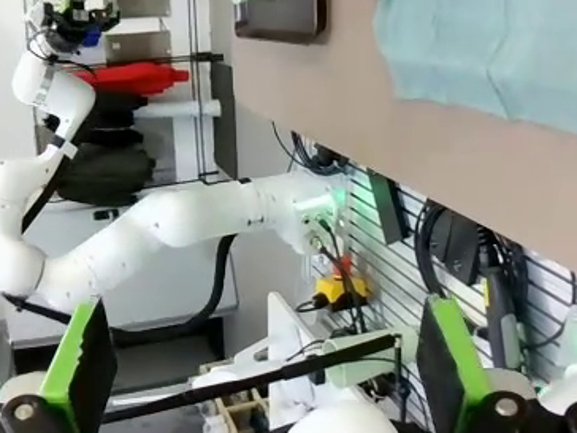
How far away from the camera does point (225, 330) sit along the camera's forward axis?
5.336 meters

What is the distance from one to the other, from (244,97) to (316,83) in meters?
0.364

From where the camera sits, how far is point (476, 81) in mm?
513

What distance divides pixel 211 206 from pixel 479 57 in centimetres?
69.7

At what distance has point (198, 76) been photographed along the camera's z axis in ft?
14.938

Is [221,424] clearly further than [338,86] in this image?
Yes

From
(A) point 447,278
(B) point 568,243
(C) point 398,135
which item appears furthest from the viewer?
(A) point 447,278

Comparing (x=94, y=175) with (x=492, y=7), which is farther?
(x=94, y=175)

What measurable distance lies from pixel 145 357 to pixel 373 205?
4.352 metres

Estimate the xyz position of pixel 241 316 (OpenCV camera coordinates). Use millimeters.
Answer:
(-385, 839, 4763)

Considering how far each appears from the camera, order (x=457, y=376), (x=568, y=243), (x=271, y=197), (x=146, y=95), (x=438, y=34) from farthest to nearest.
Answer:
(x=146, y=95), (x=271, y=197), (x=438, y=34), (x=568, y=243), (x=457, y=376)

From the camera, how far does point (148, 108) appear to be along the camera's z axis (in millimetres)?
4501

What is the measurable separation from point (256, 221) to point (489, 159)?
0.665 m

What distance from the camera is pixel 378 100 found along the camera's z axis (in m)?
0.728

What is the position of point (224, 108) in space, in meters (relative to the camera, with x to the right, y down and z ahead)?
(-0.498, -0.837, 4.401)

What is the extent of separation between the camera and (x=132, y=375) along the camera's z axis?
16.212 ft

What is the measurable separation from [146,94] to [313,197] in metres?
3.427

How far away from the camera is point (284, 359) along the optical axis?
54.49 inches

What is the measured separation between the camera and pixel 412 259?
967 millimetres

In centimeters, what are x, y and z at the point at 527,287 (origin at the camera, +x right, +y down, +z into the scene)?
(31.8, 9.9, 72.1)

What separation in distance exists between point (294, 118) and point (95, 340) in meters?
0.885

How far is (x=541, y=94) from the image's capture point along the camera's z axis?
0.443 metres

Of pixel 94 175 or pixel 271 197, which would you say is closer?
pixel 271 197
